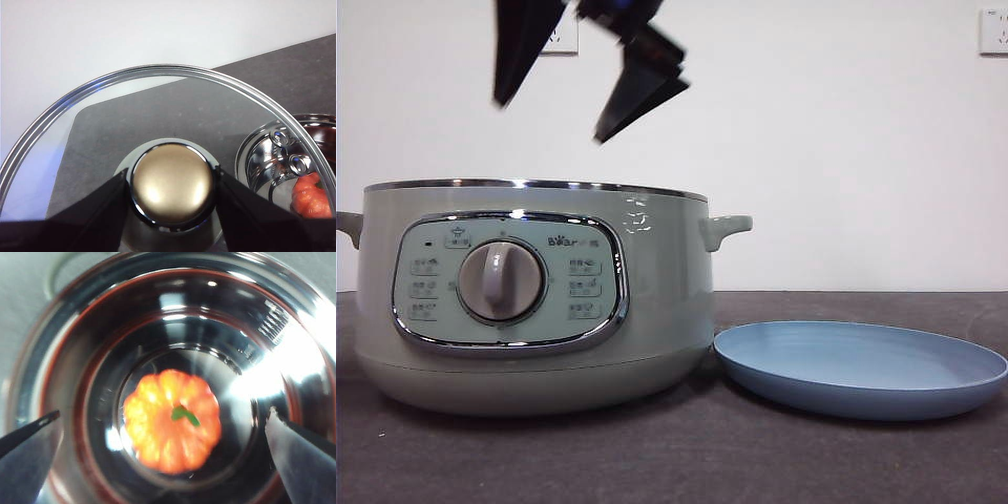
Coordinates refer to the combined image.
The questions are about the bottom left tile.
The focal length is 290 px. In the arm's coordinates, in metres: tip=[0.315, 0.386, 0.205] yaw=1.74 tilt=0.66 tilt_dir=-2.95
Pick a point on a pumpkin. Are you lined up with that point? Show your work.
Pumpkin: at (172, 421)
Where the gripper would land if it went straight down: (166, 431)
Offset right in the picture: about 0.004 m
Offset up in the picture: about 0.007 m
Picture right, in the arm's axes = (cos(yaw), sin(yaw)) = (cos(1.74), sin(1.74)) = (-0.168, 0.986)
Picture up, in the arm's axes = (-sin(yaw), cos(yaw)) = (-0.986, -0.168)
Move = offset right * picture right + offset up * picture up = 0.004 * (-0.168, 0.986) + 0.007 * (-0.986, -0.168) = (-0.008, 0.003) m
Target = tip + move = (0.315, 0.386) + (-0.008, 0.003) = (0.307, 0.389) m
Distance to move = sqrt((-0.008)^2 + 0.003^2) = 0.009 m
Lined up (within 0.02 m)? 0.009 < 0.02, so yes
